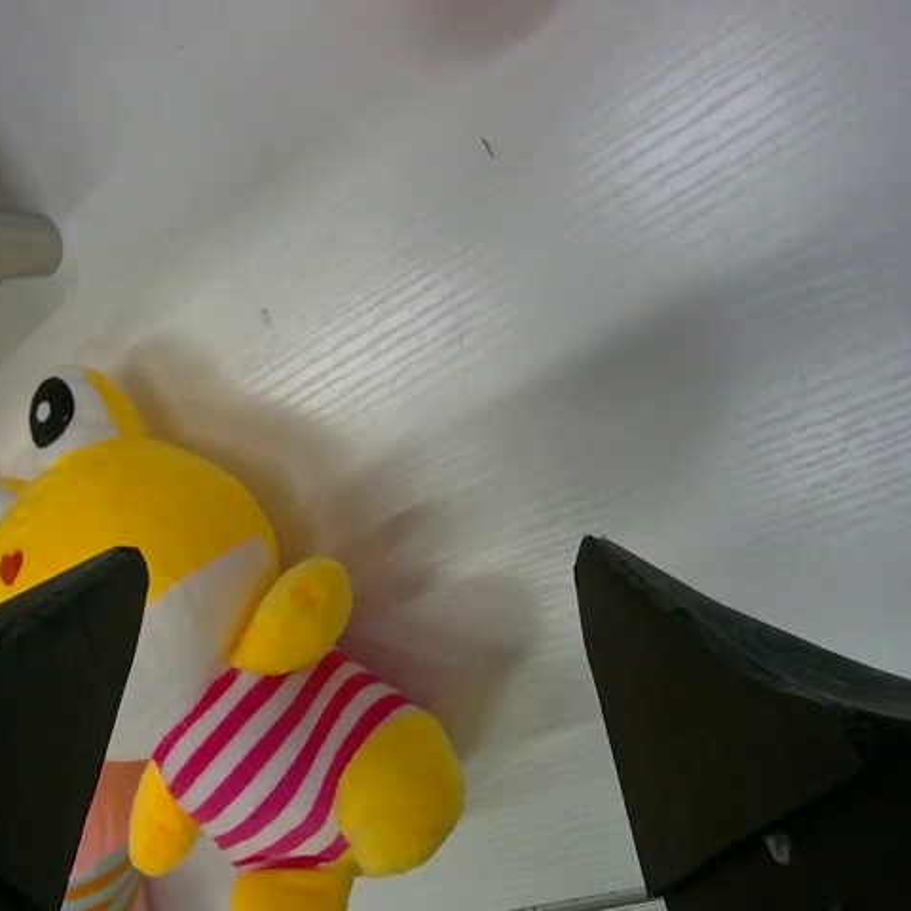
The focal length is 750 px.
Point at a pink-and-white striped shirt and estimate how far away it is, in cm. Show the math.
Position in the image: (253, 760)
Opposite edges: (214, 838), (365, 670)
Size in pixels = √((365 - 214)² + (838 - 670)²) = 226 px
Physical size ≈ 7.1 cm
Depth = focal length · physical size / size in pixels = 750 · 7.1 / 226 = 23.6 cm
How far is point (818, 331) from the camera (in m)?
0.202
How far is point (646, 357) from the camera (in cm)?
21.9
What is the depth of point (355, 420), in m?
0.258
